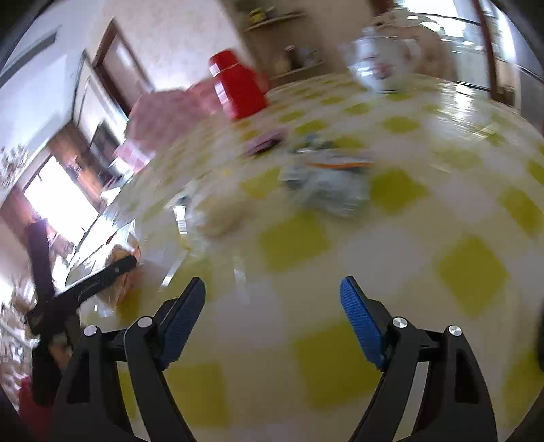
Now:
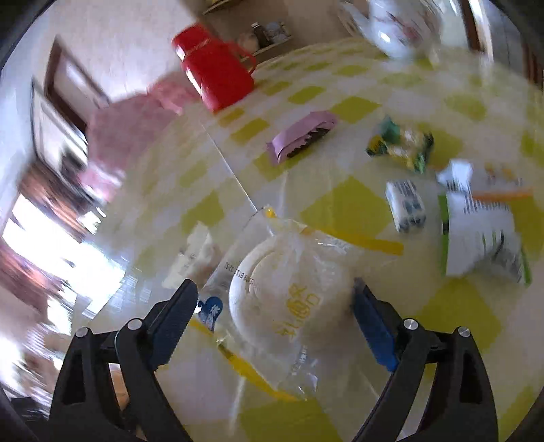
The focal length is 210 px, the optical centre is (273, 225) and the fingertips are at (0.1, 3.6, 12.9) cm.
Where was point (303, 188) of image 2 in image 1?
[252, 170]
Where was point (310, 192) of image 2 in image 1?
[254, 172]
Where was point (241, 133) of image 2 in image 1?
[242, 137]
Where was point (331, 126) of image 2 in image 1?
[283, 137]
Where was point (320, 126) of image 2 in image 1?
[276, 136]
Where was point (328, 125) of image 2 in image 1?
[280, 136]
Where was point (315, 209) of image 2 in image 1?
[250, 181]
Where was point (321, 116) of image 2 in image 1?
[281, 130]
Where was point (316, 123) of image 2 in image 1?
[273, 134]
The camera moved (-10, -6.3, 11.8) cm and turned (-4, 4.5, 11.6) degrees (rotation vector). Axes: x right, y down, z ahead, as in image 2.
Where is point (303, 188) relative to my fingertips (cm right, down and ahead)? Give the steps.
Same point in image 1: (252, 170)
Lens distortion: small
Corrected for the turn = (252, 170) rotated by (4, -4.5, -11.6) degrees = (222, 161)
Parallax in x = 222 - 303 = -81 px
Pixels from centre = 222 - 273 = -51 px
Depth = (focal length * move right - pixels from centre * move ahead) / parallax = (210 * (-10) - (-51) * 11.8) / (-81) = (-2100 - (-601.8)) / (-81) = -1498.2 / (-81) = 18.5 cm
Right of the camera = (x - centre x) * depth / focal length = (303 - 273) * 18.5 / 210 = 2.6 cm
Down from the camera = (y - centre y) * depth / focal length = (188 - 225) * 18.5 / 210 = -3.3 cm
Offset = (right, down, depth) - fingertips = (2.6, -3.3, 18.5) - (0.1, 3.6, 12.9) = (2.5, -6.9, 5.6) cm
Between the fingers? no
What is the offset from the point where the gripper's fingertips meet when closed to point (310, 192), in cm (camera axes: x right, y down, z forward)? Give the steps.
Same point in image 1: (254, 172)
Lens distortion: small
Corrected for the turn = (254, 172) rotated by (4, -4.5, -11.6) degrees = (225, 162)
Parallax in x = 225 - 310 = -85 px
Pixels from centre = 225 - 273 = -48 px
Depth = (focal length * move right - pixels from centre * move ahead) / parallax = (210 * (-10) - (-48) * 11.8) / (-85) = (-2100 - (-566.4)) / (-85) = -1533.6 / (-85) = 18.0 cm
Right of the camera = (x - centre x) * depth / focal length = (310 - 273) * 18.0 / 210 = 3.2 cm
Down from the camera = (y - centre y) * depth / focal length = (192 - 225) * 18.0 / 210 = -2.8 cm
Offset = (right, down, depth) - fingertips = (3.2, -2.8, 18.0) - (0.1, 3.6, 12.9) = (3.1, -6.4, 5.1) cm
Between the fingers? no
